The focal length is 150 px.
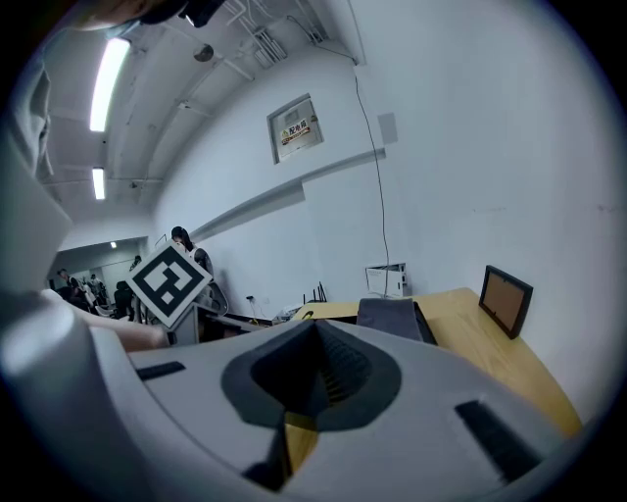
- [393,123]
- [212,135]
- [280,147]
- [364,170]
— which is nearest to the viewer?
[393,123]

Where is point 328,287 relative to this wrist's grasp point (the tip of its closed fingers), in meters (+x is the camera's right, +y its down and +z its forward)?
(0.120, 0.271, 1.070)

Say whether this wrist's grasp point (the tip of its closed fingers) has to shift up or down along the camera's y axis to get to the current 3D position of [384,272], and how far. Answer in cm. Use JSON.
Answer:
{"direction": "down", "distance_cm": 10.7}

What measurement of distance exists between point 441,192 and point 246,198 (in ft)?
5.068

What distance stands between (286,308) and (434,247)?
121.3cm

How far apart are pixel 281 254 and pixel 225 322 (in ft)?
4.119

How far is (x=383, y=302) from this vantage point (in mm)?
299

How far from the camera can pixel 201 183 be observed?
1.596 meters

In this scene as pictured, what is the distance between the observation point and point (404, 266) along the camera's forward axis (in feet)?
3.042

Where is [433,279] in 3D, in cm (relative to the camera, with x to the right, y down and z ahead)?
(76.6, 20.6, 79.4)

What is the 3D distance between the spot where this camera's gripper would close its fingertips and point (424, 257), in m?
0.989

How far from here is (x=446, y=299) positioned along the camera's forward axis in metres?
0.346

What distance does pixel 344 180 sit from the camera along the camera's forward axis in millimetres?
984

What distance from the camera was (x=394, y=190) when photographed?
863 mm

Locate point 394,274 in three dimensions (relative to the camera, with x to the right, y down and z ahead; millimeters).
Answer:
(500, 164, 857)

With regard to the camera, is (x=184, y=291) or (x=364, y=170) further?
(x=364, y=170)

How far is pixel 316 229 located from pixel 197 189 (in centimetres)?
183.7

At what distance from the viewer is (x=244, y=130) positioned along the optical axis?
47.99 inches

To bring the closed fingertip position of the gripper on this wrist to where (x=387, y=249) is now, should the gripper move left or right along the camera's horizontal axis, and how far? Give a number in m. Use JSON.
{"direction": "right", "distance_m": 0.501}

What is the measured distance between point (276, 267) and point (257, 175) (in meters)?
0.881

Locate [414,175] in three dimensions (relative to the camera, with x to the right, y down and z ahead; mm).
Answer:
(593, -433, 726)

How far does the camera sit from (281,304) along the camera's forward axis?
4.860 feet

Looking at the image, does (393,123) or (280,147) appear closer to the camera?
(393,123)

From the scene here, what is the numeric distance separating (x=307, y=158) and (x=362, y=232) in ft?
2.278

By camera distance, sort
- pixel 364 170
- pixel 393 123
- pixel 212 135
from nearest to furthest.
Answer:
pixel 393 123 < pixel 364 170 < pixel 212 135

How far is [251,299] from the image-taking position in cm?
165.6

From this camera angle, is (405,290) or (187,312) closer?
(187,312)
